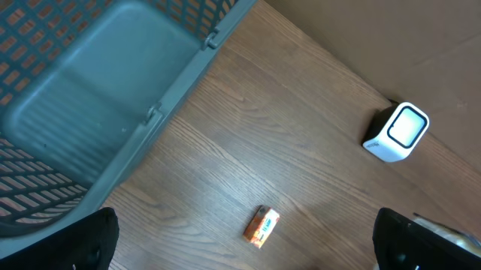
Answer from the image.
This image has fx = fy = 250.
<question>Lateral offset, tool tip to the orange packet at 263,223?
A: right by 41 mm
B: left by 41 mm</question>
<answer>A</answer>
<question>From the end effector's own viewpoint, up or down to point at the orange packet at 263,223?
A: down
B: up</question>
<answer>A</answer>
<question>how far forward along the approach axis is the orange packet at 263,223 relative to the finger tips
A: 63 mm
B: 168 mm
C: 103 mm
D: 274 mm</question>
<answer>D</answer>
